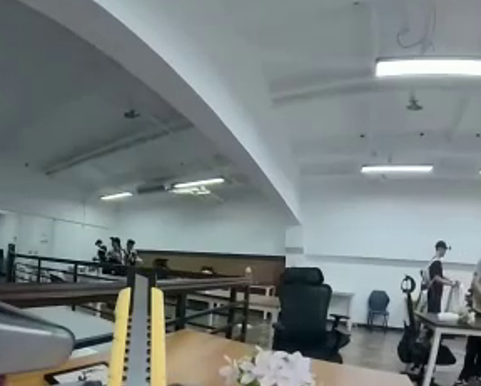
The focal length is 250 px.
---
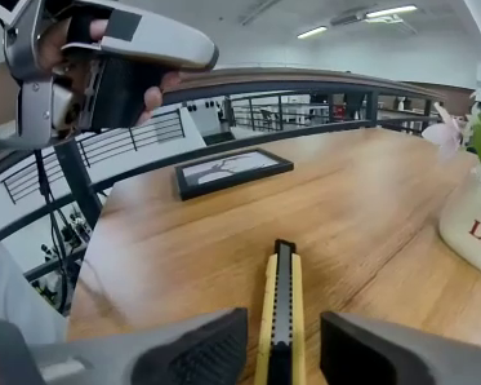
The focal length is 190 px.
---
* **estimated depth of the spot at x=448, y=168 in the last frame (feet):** 1
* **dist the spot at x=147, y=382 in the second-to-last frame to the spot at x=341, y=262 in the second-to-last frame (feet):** 20
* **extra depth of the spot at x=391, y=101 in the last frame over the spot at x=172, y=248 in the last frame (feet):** 6
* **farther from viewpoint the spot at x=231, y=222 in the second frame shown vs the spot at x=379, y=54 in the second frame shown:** spot at x=379, y=54 in the second frame shown
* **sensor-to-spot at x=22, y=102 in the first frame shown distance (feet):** 10
